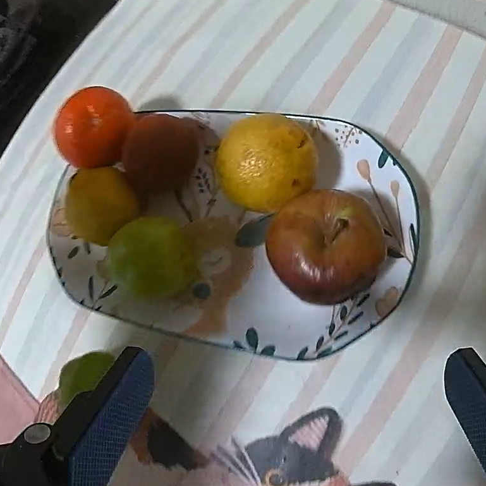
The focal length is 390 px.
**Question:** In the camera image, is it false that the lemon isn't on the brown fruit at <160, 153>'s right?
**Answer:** yes

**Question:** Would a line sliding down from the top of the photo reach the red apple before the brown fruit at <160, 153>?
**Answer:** no

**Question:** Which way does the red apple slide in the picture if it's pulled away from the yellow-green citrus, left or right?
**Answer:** right

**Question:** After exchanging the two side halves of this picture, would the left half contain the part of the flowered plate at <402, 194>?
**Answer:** yes

